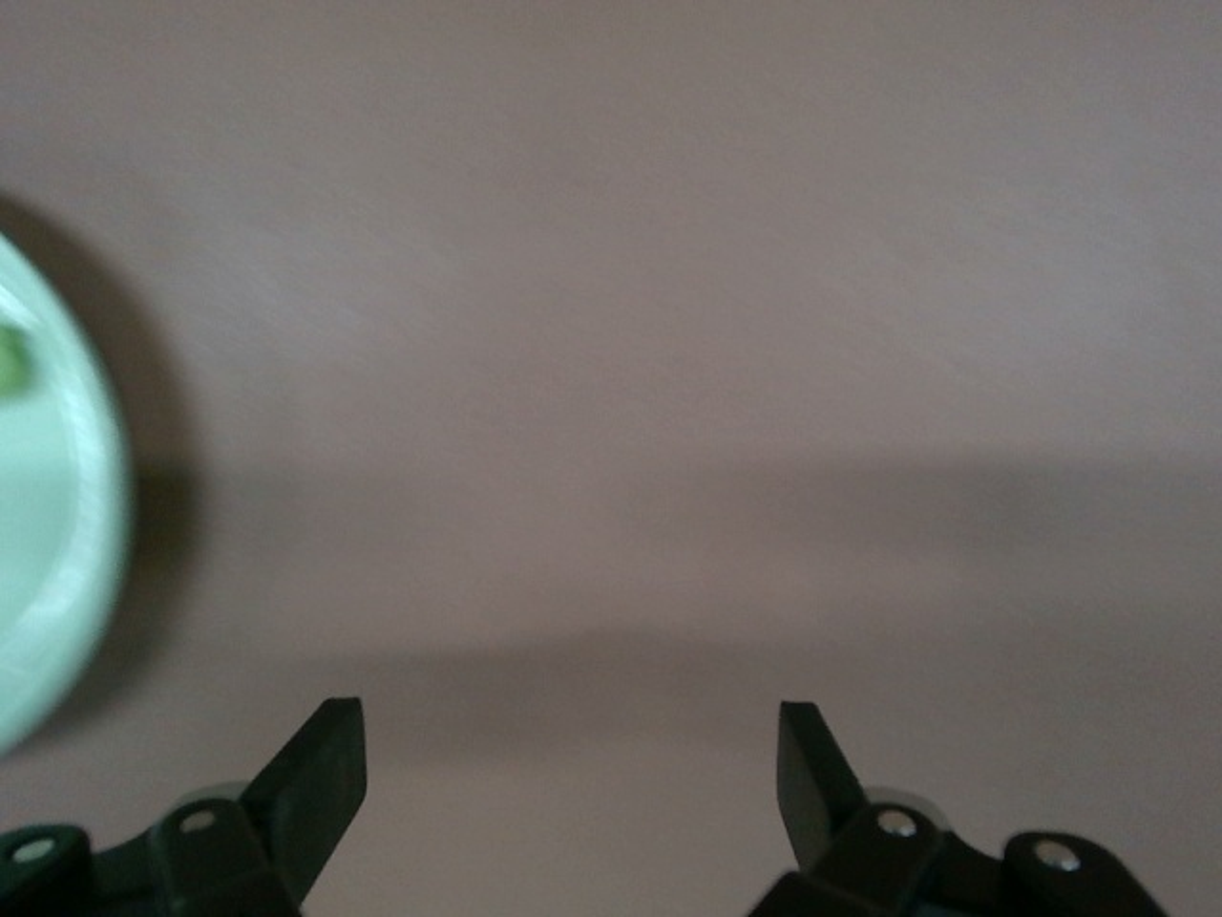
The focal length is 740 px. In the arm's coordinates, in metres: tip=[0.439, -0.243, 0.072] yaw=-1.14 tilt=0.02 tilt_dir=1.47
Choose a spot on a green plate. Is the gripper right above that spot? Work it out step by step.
Green plate: at (65, 491)
Where the gripper would land: (590, 635)
Offset right in the picture: about -0.168 m
Offset up in the picture: about 0.051 m
Picture right, in the arm's axes = (cos(yaw), sin(yaw)) = (cos(-1.14), sin(-1.14)) = (0.418, -0.909)
Picture up, in the arm's axes = (-sin(yaw), cos(yaw)) = (0.909, 0.418)
Move = offset right * picture right + offset up * picture up = -0.168 * (0.418, -0.909) + 0.051 * (0.909, 0.418) = (-0.024, 0.174) m
Target = tip + move = (0.439, -0.243) + (-0.024, 0.174) = (0.415, -0.069) m
Distance to move = sqrt((-0.024)^2 + 0.174^2) = 0.176 m
Lined up (within 0.02 m)? 0.176 >= 0.02, so no
